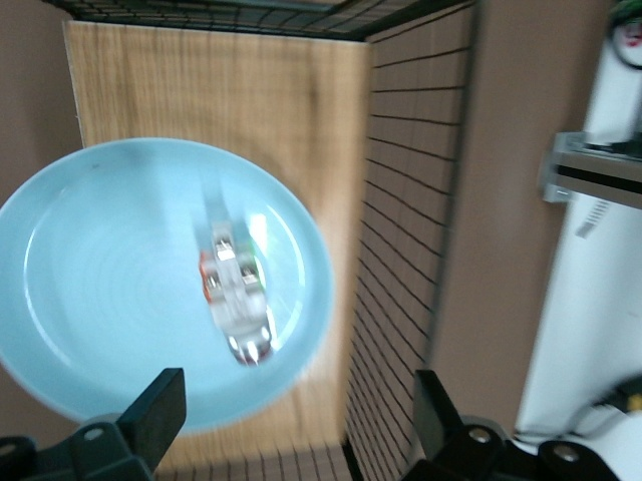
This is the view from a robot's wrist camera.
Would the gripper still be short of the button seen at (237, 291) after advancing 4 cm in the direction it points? Yep
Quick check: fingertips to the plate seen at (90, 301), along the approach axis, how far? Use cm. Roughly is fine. 5 cm
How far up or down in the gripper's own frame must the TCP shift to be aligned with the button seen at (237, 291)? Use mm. Up by 32 mm
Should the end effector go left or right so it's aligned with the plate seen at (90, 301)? Left
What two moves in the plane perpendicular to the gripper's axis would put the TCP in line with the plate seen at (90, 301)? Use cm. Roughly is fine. Left by 12 cm / up by 3 cm
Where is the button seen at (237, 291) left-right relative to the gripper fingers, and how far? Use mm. Left by 38 mm
